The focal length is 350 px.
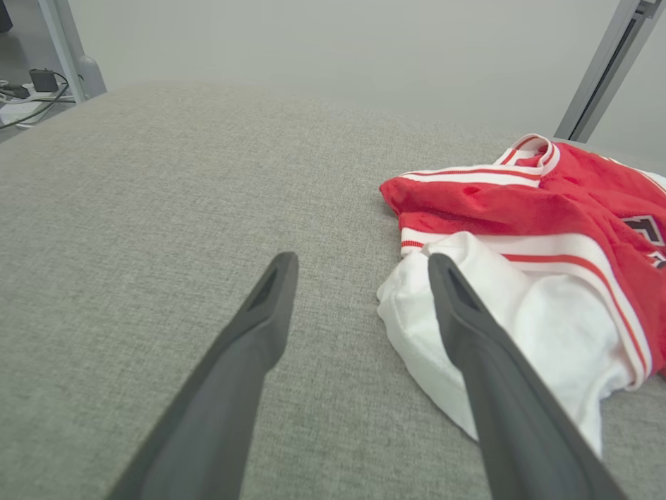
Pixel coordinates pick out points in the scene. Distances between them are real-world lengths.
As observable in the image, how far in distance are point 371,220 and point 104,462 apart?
0.160m

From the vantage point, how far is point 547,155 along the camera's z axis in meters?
0.231

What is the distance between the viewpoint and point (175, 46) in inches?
27.89

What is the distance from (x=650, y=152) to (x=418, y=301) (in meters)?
0.748

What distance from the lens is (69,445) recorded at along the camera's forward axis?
0.411 feet

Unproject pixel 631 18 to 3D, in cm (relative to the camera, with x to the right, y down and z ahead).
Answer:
(47.5, -37.2, 47.1)

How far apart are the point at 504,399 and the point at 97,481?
131 mm

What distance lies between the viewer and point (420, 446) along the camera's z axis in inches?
4.92

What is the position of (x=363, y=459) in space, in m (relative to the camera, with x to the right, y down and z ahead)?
(0.011, 0.074, 0.122)

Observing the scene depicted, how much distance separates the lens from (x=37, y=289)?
171mm

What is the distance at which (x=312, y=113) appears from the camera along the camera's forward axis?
33.2 cm

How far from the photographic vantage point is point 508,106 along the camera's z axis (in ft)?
1.958

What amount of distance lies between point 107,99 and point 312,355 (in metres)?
0.358

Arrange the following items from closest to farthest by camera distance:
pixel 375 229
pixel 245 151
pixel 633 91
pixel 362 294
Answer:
1. pixel 362 294
2. pixel 375 229
3. pixel 245 151
4. pixel 633 91

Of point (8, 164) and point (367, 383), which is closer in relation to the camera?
point (367, 383)

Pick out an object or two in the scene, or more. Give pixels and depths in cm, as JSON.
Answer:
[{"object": "white sleeve", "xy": [523, 328], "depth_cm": 12.8}]

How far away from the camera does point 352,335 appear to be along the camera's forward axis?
0.507ft

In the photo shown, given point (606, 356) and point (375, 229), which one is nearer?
point (606, 356)
